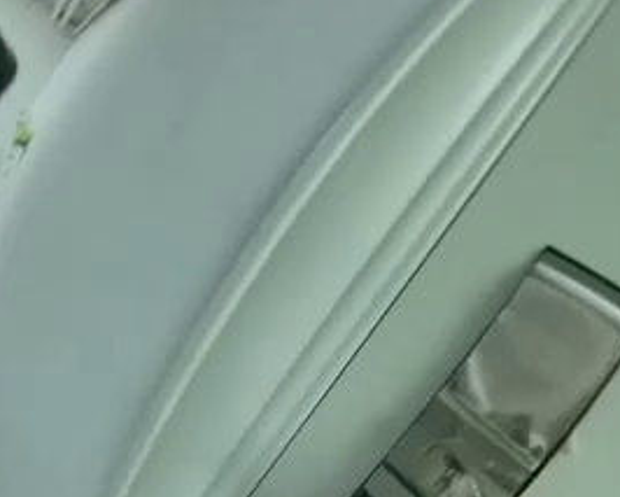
> Quick one: depth of pixel 131,250?
A: 0.443 meters B: 0.794 meters
A
> So how far away from us is pixel 143,306 in this picture?
A: 0.087 meters B: 0.371 meters C: 0.042 meters D: 0.180 meters
B
> What is the distance between pixel 143,306 and pixel 553,281, measured point to point?
A: 0.377 meters B: 0.580 meters C: 0.244 meters D: 0.894 meters
A
> Of pixel 94,460 and pixel 297,346, which has the smaller depth?
A: pixel 94,460 B: pixel 297,346
B
